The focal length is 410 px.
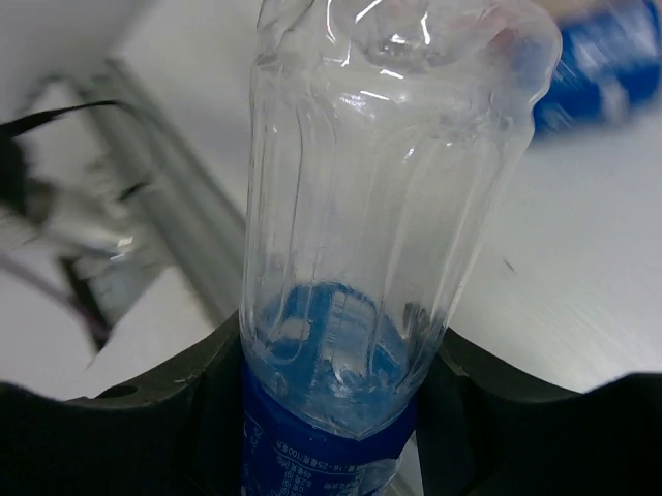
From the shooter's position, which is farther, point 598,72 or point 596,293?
point 596,293

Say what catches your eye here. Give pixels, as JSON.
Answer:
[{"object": "blue label", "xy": [321, 446]}]

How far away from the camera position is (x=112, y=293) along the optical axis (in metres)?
0.408

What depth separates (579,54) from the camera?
0.710 feet

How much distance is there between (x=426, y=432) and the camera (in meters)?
0.108

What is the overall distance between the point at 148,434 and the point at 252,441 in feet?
0.163

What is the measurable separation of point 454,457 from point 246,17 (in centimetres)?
48.3

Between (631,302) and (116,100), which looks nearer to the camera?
(631,302)

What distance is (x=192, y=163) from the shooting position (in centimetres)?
41.9

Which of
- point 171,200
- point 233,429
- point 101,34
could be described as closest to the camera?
point 233,429

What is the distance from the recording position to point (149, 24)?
20.62 inches

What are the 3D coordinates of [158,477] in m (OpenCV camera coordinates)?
(-0.029, 0.037, 0.065)

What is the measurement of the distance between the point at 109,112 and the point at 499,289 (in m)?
0.510

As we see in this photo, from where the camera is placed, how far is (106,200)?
0.434 m

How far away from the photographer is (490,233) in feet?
0.892

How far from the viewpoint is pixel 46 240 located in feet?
1.189

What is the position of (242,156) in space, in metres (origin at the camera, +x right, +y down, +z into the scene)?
(-0.090, -0.091, 0.390)

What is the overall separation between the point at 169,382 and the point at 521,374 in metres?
0.071
